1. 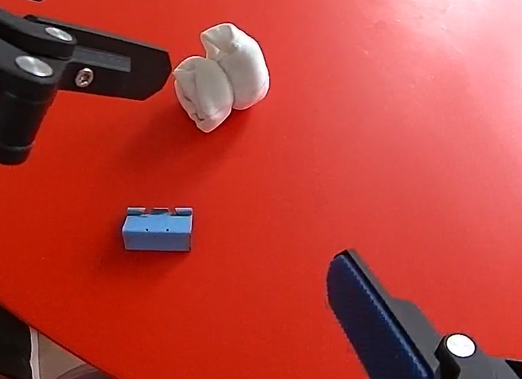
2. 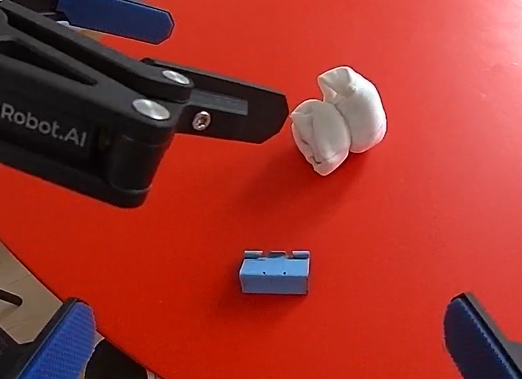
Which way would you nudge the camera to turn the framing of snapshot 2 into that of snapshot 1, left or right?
right
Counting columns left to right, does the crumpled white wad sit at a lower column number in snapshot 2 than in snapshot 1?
no
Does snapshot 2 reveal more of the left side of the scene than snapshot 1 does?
yes
